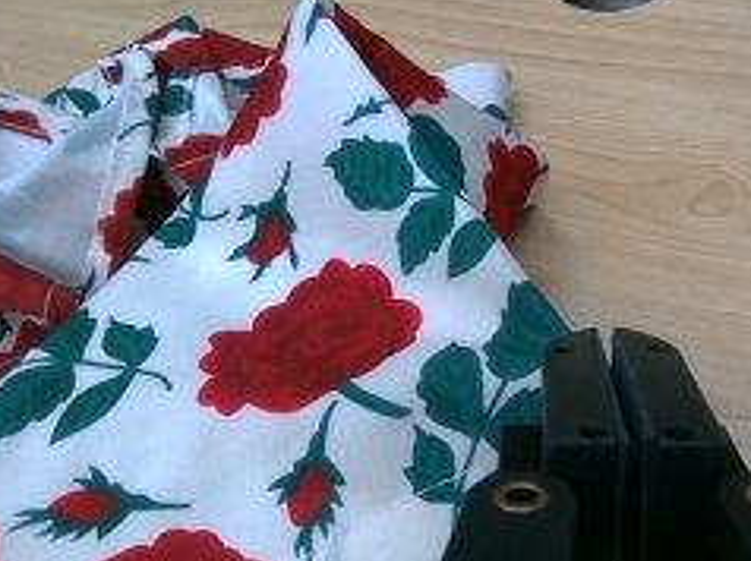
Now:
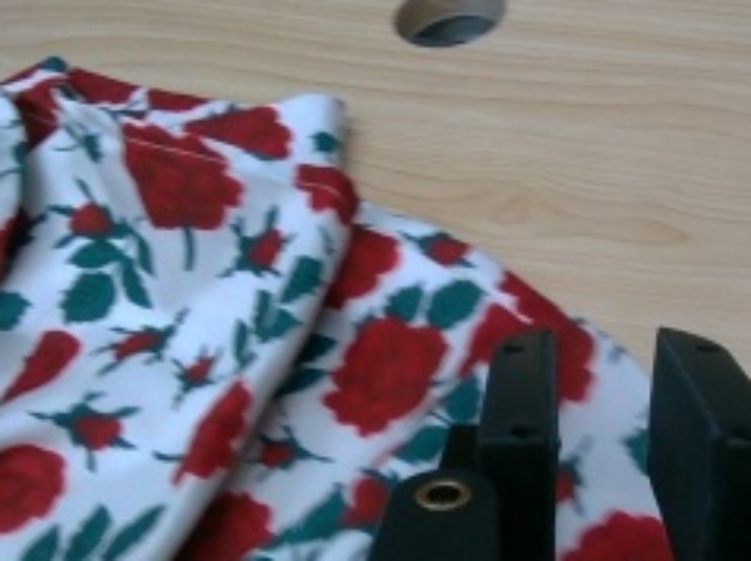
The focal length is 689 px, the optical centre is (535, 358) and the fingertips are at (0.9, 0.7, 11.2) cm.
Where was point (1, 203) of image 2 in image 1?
[131, 159]
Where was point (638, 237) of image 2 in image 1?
out of view
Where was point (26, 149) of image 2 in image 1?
[161, 107]
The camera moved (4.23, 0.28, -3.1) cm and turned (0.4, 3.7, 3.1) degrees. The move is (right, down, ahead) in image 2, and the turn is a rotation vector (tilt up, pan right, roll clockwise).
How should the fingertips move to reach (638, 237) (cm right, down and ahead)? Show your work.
Match in image 1: out of view, so can't triangulate
Estimated depth ≈ 22.0 cm
Right of the camera = (x - centre x) · depth / focal length = (638 - 535) · 22.0 / 689 = 3.3 cm
Down from the camera = (y - centre y) · depth / focal length = (237 - 358) · 22.0 / 689 = -3.9 cm
From the fingertips = (right, down, depth) - fingertips = (3.3, -3.9, 22.0) - (0.9, 0.7, 11.2) = (2.4, -4.6, 10.8) cm
Would closing now pinch that exact spot? no
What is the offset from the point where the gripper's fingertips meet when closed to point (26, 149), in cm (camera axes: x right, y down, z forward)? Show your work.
Match in image 1: (161, 107)
Lens distortion: small
With the camera's turn undone = (161, 107) rotated by (-0.4, -3.7, -3.1) degrees = (89, 125)
Disparity in x = 89 - 26 = 63 px
Pixels from centre = 89 - 535 = -446 px
Depth = (focal length · move right - pixels from centre · move ahead) / disparity = (689 · 4.23 - (-446) · (-3.1)) / 63 = (2914.47 - 1382.6) / 63 = 1531.87 / 63 = 24.3 cm
Right of the camera ≈ -18.2 cm
Down from the camera ≈ -7.5 cm
From the fingertips = (right, down, depth) - fingertips = (-18.2, -7.5, 24.3) - (0.9, 0.7, 11.2) = (-19.1, -8.2, 13.1) cm
Would closing now pinch that exact spot? no
